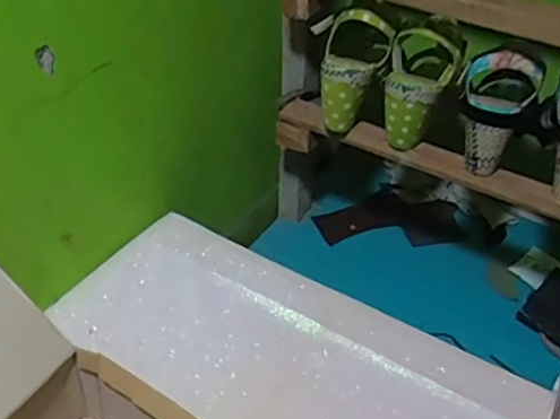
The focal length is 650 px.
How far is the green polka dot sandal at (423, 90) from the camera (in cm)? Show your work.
Endpoints: (445, 36), (388, 143)
Actual span ≈ 14.4 cm
Apparent span = √((445 - 388)² + (143 - 36)²) = 121 px
Distance = focal length · actual span / apparent span = 650 · 14.4 / 121 = 77.4 cm
